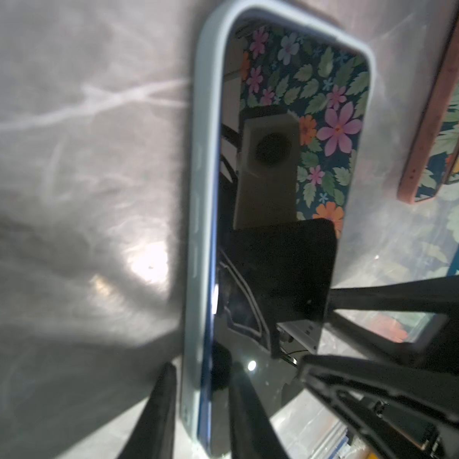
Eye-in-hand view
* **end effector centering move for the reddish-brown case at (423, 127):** Right: 15.1 centimetres and up: 7.0 centimetres.
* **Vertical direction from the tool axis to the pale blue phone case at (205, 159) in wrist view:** Up.
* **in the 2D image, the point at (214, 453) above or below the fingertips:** Below.
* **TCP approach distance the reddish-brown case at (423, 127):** 12.0 centimetres.
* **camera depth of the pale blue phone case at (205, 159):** 7.0 centimetres.
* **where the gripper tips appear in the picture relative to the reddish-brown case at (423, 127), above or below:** Below.
